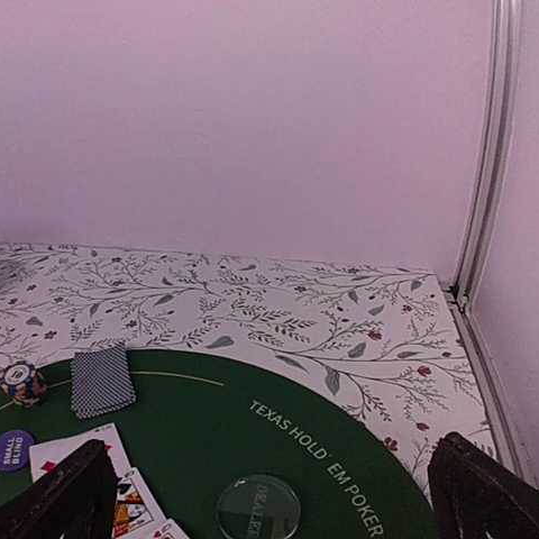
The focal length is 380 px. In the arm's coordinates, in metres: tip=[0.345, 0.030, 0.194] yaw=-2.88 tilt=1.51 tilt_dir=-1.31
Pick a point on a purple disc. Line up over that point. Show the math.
Purple disc: at (10, 449)
Where the gripper would land: below the picture
Error right in the picture: about -0.234 m
Error up in the picture: about 0.096 m
Picture right, in the arm's axes = (cos(yaw), sin(yaw)) = (cos(-2.88), sin(-2.88)) = (-0.966, -0.259)
Picture up, in the arm's axes = (-sin(yaw), cos(yaw)) = (0.259, -0.966)
Move = error right * picture right + error up * picture up = -0.234 * (-0.966, -0.259) + 0.096 * (0.259, -0.966) = (0.251, -0.032) m
Target = tip + move = (0.345, 0.030) + (0.251, -0.032) = (0.596, -0.002) m
Length of the move = sqrt(0.251^2 + (-0.032)^2) = 0.253 m
Lined up already (within 0.02 m)? 0.253 >= 0.02, so no
